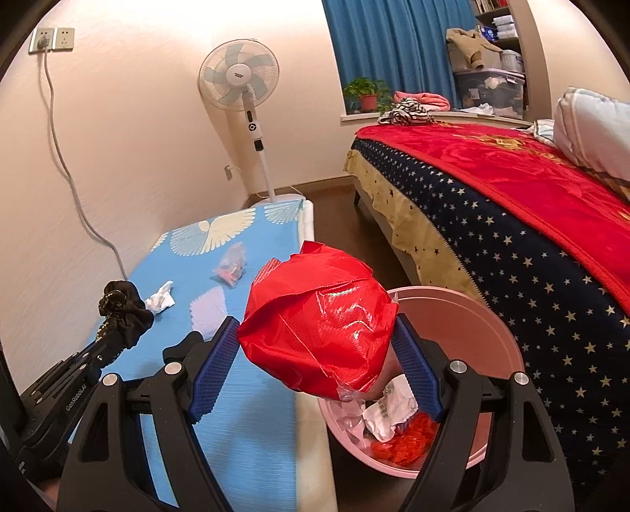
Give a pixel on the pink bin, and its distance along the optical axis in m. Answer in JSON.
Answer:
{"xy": [472, 319], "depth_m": 0.280}

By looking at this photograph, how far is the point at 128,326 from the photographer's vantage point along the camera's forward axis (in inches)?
6.56

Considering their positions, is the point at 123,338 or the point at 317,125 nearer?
the point at 123,338

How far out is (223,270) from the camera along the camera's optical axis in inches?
16.16

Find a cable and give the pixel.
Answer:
(61, 156)

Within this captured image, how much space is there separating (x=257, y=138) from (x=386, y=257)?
987 millimetres

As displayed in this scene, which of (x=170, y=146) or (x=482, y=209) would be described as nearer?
(x=482, y=209)

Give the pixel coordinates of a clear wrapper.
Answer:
[232, 266]

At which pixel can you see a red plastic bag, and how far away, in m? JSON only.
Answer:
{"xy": [319, 319], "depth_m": 0.101}

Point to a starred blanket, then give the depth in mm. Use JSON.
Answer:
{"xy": [512, 244], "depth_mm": 210}

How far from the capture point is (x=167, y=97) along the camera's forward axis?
2.234ft

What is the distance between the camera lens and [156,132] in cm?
63.6

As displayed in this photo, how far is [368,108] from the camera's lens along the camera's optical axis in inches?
61.44

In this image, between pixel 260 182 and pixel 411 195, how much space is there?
134.2 centimetres

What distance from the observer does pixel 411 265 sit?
56.9 cm

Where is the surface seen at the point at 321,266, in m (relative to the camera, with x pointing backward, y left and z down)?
(-0.125, -0.004, 0.004)

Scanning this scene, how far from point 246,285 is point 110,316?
24.3 centimetres

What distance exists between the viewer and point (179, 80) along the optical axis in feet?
2.446

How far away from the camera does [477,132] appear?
2.189ft

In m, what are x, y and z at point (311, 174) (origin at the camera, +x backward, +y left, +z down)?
(-1.619, 0.024, -0.591)

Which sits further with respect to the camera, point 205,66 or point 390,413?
point 205,66

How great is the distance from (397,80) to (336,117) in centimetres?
98.8
